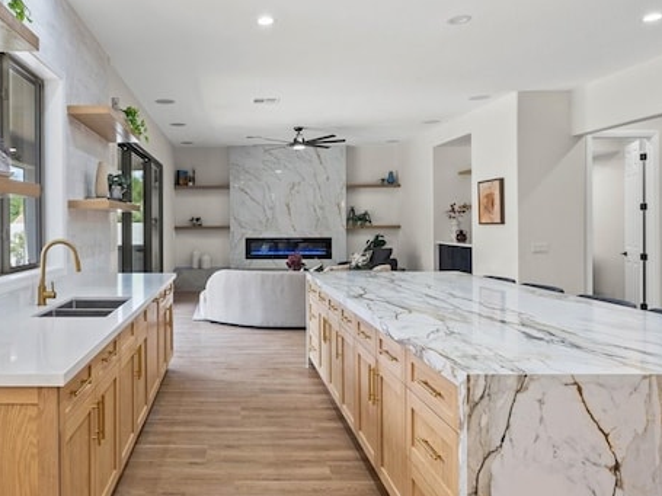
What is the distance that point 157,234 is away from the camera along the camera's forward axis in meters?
8.73

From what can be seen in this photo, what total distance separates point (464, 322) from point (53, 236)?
8.61 feet

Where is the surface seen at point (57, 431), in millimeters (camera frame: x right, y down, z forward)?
(-845, 565, 1624)

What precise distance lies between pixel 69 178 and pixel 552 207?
5.19m

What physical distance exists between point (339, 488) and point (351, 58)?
3.71 meters

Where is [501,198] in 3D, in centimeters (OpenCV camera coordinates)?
(208, -61, 663)

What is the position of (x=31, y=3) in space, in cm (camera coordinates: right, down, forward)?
(-168, -137, 289)

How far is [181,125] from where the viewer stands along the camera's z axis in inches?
320

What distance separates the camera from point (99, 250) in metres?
4.39

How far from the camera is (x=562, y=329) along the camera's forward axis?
2182 mm

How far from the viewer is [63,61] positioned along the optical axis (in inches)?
135

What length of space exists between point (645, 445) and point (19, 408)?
1840 mm

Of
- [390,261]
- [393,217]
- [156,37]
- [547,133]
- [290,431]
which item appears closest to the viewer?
[290,431]

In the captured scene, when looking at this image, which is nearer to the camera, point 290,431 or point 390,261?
point 290,431

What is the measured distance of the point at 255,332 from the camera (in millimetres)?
6463

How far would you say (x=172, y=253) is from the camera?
997cm

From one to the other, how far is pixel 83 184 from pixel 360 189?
730cm

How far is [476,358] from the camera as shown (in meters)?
1.71

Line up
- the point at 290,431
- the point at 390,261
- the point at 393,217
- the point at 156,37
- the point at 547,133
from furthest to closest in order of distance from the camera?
the point at 393,217
the point at 390,261
the point at 547,133
the point at 156,37
the point at 290,431

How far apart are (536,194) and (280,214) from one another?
17.3 ft

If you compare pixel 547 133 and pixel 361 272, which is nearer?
pixel 361 272

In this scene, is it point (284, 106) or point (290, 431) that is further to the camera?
point (284, 106)

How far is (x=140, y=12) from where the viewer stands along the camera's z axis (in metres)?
3.71
